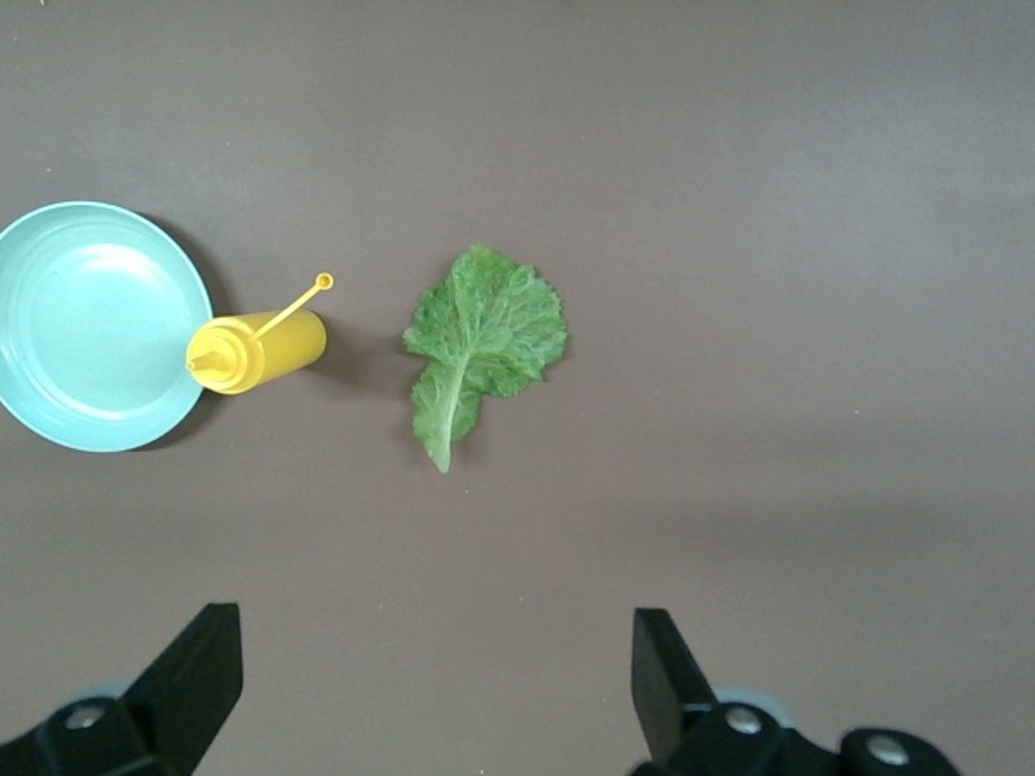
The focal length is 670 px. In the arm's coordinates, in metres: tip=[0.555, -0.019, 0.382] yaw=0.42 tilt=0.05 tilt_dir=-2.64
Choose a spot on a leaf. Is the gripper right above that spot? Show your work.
Leaf: pixel (489, 326)
Going straight down, the gripper lands at: (493, 397)
Error right in the picture ≈ -0.003 m
Error up in the picture ≈ 0.058 m
Picture right, in the arm's axes = (cos(yaw), sin(yaw)) = (cos(0.42), sin(0.42)) = (0.913, 0.408)
Picture up, in the arm's axes = (-sin(yaw), cos(yaw)) = (-0.408, 0.913)
Move = error right · picture right + error up · picture up = -0.003 · (0.913, 0.408) + 0.058 · (-0.408, 0.913) = (-0.026, 0.052) m
Goal = tip + move = (0.555, -0.019) + (-0.026, 0.052) = (0.529, 0.033) m
Distance to move = √((-0.026)² + 0.052²) = 0.058 m
Lined up (within 0.02 m)? 0.058 ≥ 0.02, so no
